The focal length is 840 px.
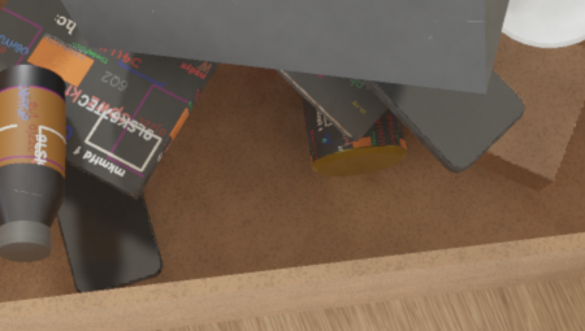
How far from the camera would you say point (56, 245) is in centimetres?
65.4

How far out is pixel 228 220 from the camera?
0.671 metres

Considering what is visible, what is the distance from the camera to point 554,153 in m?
0.671

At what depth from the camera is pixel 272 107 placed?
699 mm

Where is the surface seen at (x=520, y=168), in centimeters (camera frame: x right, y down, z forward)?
(17.9, 0.2, 66.9)

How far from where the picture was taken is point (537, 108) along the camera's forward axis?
26.76 inches

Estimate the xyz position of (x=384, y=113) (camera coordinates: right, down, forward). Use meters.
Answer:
(0.068, -0.039, 0.632)

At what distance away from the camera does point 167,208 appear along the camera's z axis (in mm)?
669

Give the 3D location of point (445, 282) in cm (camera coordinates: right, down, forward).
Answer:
(10.1, 7.8, 56.2)

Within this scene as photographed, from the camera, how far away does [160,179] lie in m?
0.675

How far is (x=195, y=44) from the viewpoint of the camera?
489mm

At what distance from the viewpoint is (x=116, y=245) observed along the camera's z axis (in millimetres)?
650
